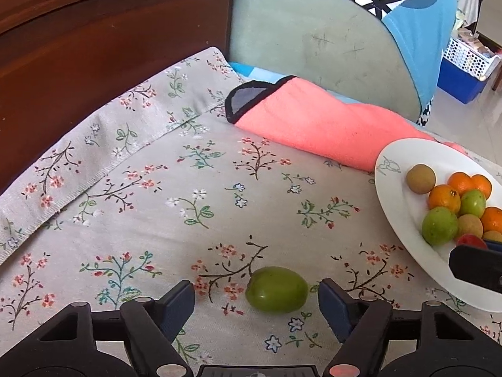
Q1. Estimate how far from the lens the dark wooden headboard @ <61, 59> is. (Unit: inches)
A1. Approximately 7.3 in.

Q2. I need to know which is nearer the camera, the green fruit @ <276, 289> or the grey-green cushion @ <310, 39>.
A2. The green fruit.

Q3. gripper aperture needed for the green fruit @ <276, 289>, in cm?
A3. Approximately 3.5 cm.

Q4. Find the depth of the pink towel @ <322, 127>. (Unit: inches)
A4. Approximately 10.8 in.

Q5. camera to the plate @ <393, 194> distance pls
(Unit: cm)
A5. Approximately 23.2 cm.

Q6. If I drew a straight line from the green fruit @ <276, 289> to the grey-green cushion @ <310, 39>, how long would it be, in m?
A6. Approximately 0.368 m.

